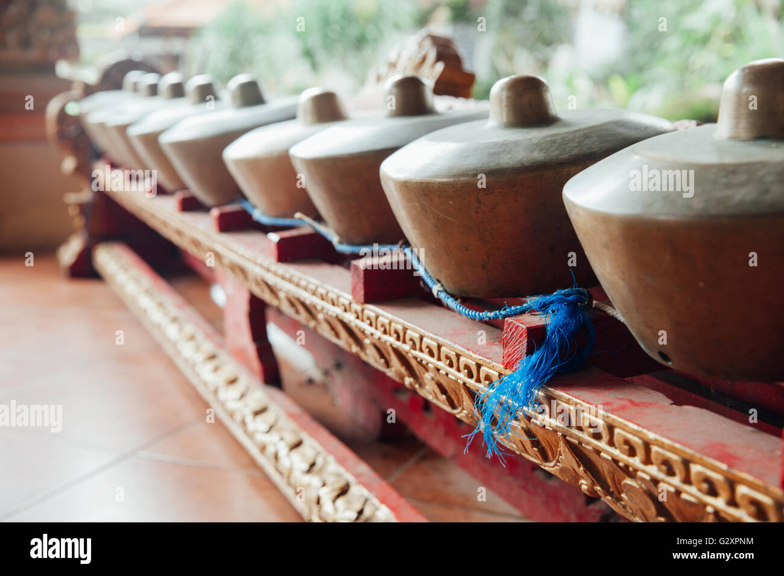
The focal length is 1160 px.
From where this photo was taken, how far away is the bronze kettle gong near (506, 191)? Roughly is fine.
about 95 centimeters
